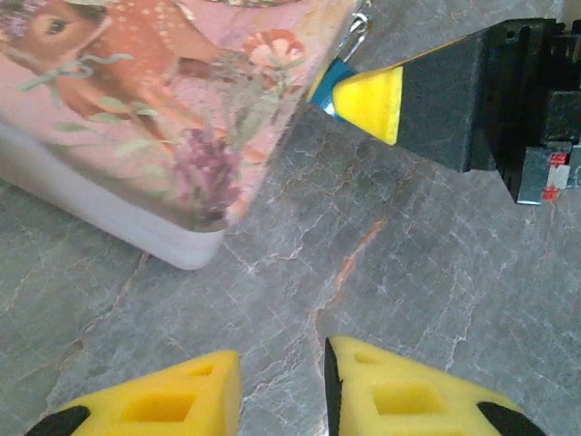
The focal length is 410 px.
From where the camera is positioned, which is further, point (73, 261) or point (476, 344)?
point (476, 344)

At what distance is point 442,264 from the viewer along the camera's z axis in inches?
10.18

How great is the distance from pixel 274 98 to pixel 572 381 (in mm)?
286

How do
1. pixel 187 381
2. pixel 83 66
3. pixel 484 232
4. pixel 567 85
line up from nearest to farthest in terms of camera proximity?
pixel 187 381, pixel 83 66, pixel 567 85, pixel 484 232

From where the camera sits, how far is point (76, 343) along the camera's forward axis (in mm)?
173

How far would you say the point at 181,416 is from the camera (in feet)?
0.221

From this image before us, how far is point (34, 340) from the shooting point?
16.8 cm

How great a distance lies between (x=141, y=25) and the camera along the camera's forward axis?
0.372 feet

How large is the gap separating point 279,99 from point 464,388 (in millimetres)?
85

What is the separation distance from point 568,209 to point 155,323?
1.013 feet

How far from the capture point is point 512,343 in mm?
264

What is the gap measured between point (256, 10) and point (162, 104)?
0.147 feet

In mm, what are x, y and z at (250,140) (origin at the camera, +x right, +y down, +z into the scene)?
(-11, -21, 109)

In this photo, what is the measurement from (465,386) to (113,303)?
0.159 metres

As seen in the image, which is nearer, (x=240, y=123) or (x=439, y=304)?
(x=240, y=123)

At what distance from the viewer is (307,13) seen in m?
0.129

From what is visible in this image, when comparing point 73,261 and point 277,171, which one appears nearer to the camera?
point 73,261

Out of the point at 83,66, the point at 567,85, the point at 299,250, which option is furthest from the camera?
the point at 299,250

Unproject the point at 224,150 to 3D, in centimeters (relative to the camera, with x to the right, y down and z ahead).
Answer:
(-1.7, -1.8, 10.6)

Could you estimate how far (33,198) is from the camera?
0.180 m

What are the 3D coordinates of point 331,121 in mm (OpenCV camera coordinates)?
(26, -60, 253)

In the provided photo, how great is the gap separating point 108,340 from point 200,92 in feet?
0.412

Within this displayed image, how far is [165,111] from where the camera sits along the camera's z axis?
0.351 feet
